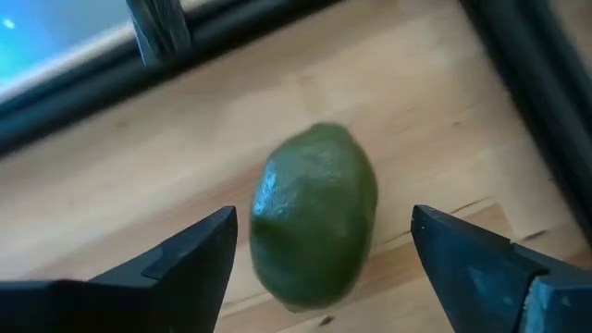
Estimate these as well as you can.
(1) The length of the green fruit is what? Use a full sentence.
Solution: The object referred to as the green fruit is roughly 7.2 cm long.
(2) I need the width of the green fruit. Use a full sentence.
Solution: For the green fruit, the width is 4.5 cm.
